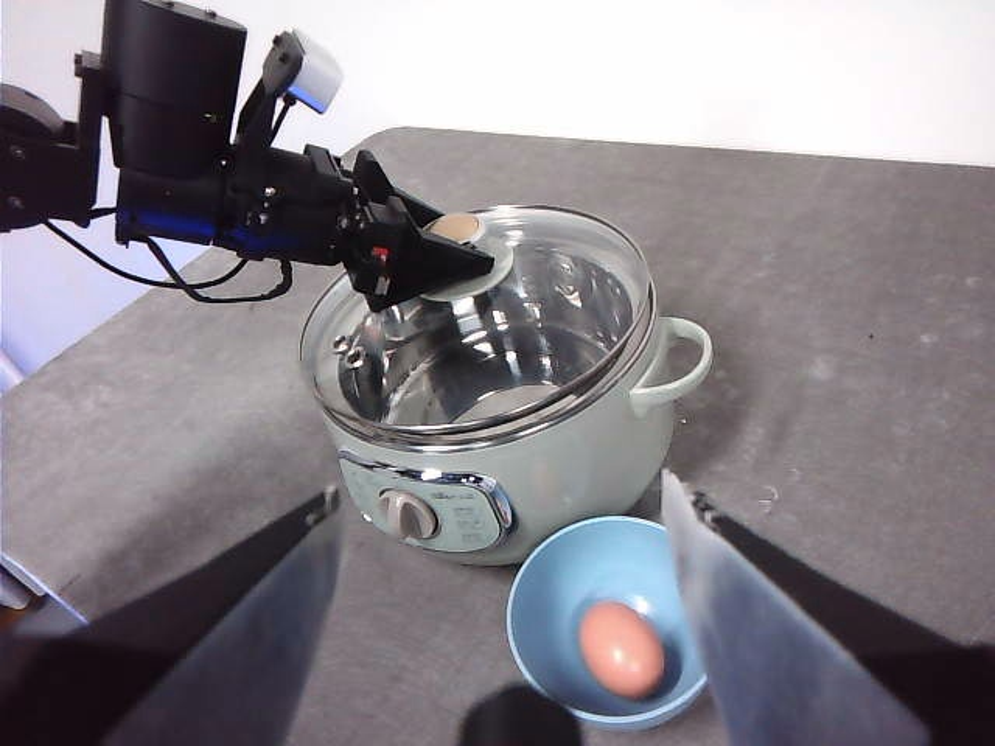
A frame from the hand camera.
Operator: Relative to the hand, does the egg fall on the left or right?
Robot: Right
